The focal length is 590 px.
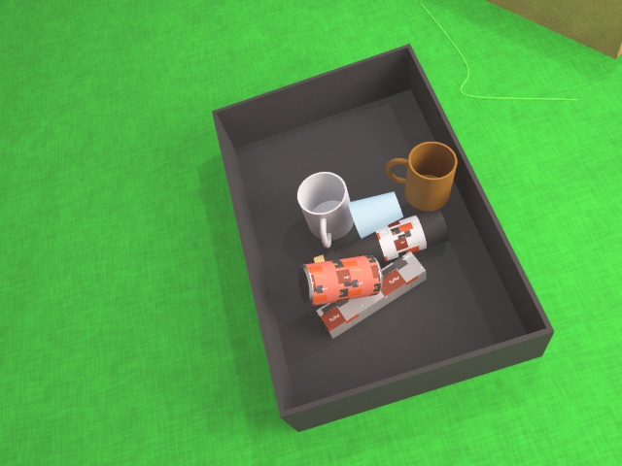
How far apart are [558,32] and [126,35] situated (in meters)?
1.012

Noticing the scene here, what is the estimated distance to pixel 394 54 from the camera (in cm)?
111.5

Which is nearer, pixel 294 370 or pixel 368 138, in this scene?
pixel 294 370

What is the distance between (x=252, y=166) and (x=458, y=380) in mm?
581

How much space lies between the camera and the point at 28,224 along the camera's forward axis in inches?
48.99

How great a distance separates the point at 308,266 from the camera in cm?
90.9

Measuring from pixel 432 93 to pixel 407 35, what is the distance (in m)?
0.304

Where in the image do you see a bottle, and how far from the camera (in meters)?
(396, 239), 0.989 meters

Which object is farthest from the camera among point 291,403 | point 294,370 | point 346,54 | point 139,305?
point 346,54

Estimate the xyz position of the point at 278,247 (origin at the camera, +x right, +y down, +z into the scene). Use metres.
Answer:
(-0.061, 0.026, 1.094)

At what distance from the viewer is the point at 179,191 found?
120.6 centimetres

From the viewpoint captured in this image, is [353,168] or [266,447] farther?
[353,168]

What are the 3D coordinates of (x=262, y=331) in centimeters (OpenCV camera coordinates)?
(-7.3, 15.1, 89.4)

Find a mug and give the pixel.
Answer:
(429,166)

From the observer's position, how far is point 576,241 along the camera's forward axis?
3.240 ft

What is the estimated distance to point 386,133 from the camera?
1168mm

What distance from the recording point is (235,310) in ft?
3.456

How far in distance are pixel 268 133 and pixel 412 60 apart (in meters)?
0.322

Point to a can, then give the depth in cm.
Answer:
[339, 280], 90.3 cm

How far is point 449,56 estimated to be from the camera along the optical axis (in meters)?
1.233
